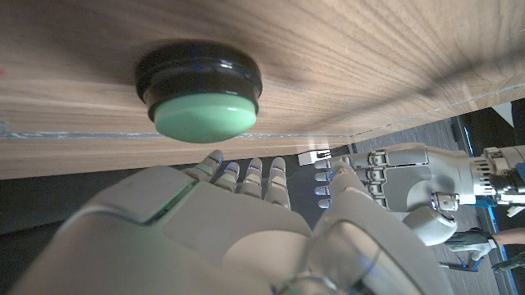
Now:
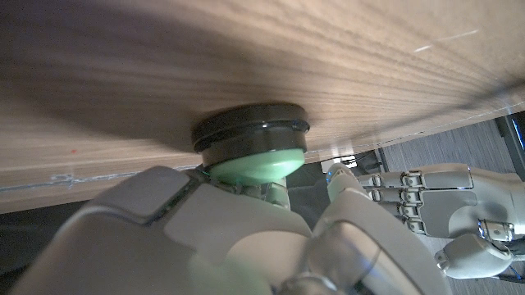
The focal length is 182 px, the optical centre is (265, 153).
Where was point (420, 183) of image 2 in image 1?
[384, 162]
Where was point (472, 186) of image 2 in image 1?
[427, 161]
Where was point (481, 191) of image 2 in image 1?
[434, 166]
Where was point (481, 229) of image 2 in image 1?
[433, 202]
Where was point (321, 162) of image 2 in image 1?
[298, 155]
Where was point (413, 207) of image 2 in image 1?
[378, 185]
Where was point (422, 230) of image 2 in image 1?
[384, 206]
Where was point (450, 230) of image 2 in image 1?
[408, 204]
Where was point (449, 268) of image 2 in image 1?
hidden
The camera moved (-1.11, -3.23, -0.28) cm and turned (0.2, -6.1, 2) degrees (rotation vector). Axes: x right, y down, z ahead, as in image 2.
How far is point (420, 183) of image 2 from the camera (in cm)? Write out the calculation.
In image 1: (384, 162)
Lens distortion: small
Without the rotation = (384, 162) rotated by (-0.2, 6.1, -2) degrees = (414, 159)
Disparity in y = 159 - 183 = -24 px
Pixels from centre = 159 - 153 = 6 px
Depth = (focal length * move down - pixels from centre * move ahead) / disparity = (182 * (-3.23) - 6 * (-0.28)) / (-24) = (-587.86 - (-1.68)) / (-24) = -586.18 / (-24) = 24.4 cm
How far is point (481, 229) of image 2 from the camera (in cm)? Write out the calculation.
In image 1: (433, 202)
Lens distortion: small, but non-square pixels can throw off triangulation
Estimated depth ≈ 21.5 cm
